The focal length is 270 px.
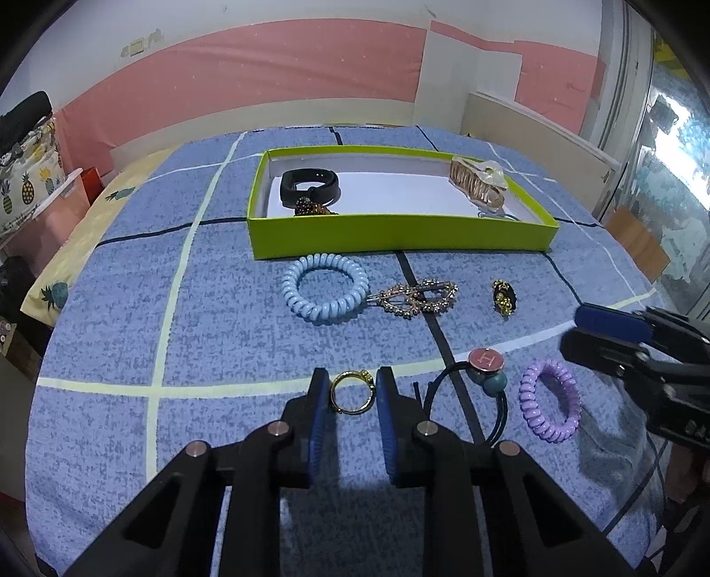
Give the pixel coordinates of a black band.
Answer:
(311, 184)

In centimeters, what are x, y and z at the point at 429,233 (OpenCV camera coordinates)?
(5.6, -5.1, 18.5)

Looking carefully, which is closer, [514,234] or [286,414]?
[286,414]

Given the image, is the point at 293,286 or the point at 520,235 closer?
the point at 293,286

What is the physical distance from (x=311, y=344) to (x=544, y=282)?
198 millimetres

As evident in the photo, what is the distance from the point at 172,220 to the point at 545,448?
0.337 metres

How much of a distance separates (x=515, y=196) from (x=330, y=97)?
124.8 cm

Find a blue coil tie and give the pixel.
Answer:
(326, 288)

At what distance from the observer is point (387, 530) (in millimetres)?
84

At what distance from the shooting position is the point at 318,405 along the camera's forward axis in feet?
0.301

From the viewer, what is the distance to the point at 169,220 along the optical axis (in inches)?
8.35

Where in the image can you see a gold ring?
(351, 393)

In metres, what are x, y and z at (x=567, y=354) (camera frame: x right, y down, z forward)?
(0.113, 0.026, 0.108)

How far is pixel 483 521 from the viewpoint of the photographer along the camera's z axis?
0.083 m

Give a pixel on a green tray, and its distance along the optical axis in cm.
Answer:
(400, 231), 18.0 cm

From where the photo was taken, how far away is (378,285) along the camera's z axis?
173mm

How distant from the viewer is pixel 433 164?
11.42 inches

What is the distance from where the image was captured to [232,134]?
1.276ft

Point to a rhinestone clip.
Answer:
(417, 298)

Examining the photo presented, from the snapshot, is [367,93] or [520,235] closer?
[520,235]

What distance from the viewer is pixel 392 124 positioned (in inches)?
48.09

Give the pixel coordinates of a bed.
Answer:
(111,310)
